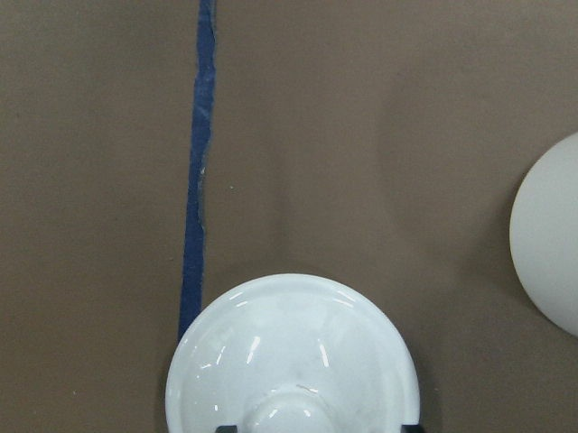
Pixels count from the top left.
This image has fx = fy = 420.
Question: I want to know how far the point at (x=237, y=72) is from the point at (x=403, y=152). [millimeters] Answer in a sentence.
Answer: In the real scene, the point at (x=237, y=72) and the point at (x=403, y=152) are separated by 85 mm, point to point.

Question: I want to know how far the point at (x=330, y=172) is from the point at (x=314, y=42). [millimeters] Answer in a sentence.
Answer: In the real scene, the point at (x=330, y=172) and the point at (x=314, y=42) are separated by 60 mm, point to point.

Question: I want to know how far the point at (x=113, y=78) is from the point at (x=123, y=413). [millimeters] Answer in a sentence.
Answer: In the real scene, the point at (x=113, y=78) and the point at (x=123, y=413) are separated by 155 mm, point to point.

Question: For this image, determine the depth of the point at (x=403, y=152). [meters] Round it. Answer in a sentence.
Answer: From the lens, the point at (x=403, y=152) is about 0.19 m away.

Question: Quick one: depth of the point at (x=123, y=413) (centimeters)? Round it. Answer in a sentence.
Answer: In camera coordinates, the point at (x=123, y=413) has a depth of 19 cm.

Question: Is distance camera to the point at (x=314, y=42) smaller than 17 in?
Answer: Yep

